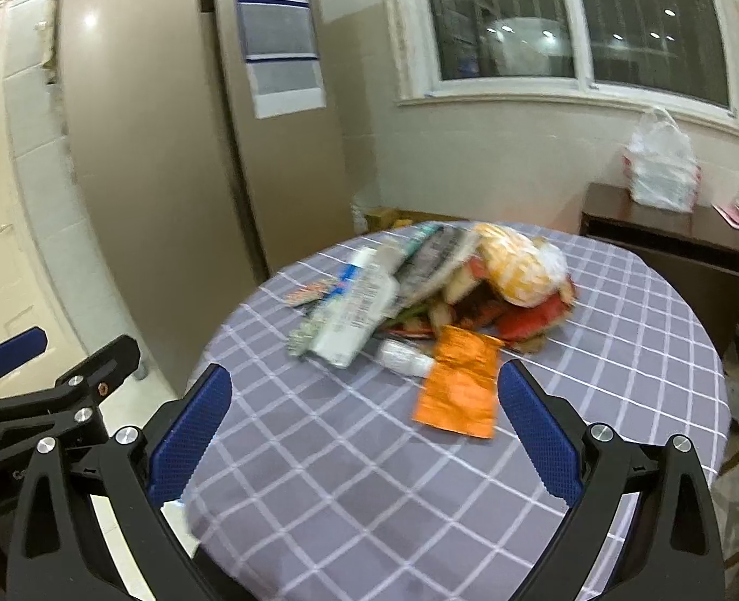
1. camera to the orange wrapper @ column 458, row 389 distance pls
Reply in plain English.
Around 23.2 cm.
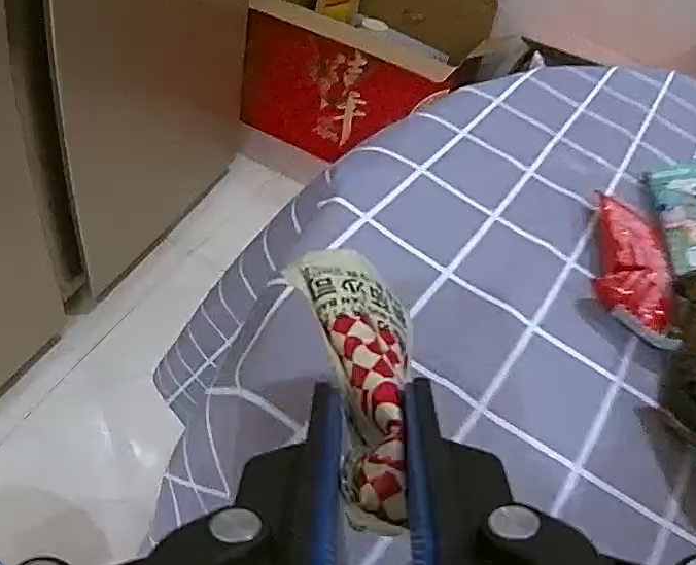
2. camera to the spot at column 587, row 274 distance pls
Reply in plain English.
Around 21.5 cm.
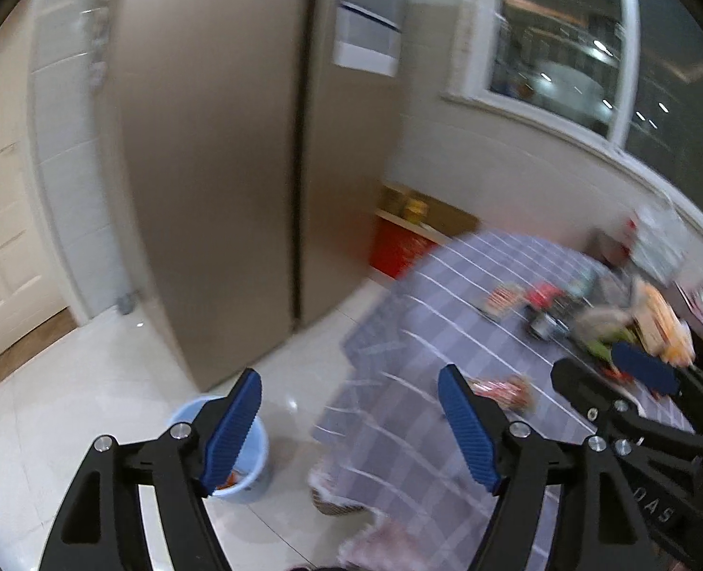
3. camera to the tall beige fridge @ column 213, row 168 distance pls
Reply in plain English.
Around 53.2 cm.
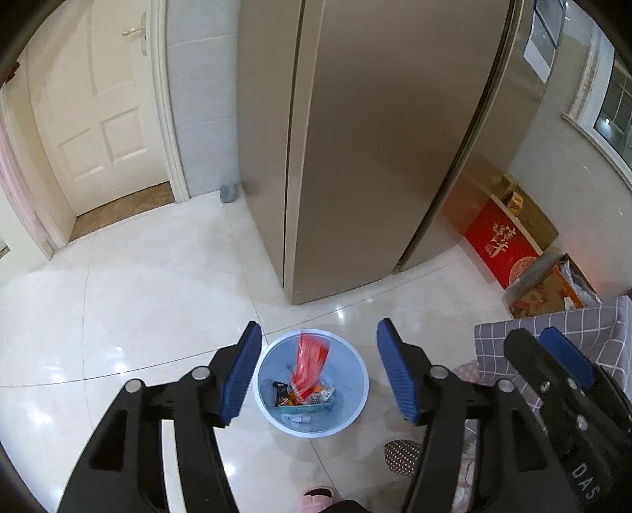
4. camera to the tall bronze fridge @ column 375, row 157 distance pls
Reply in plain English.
Around 42.4 cm.
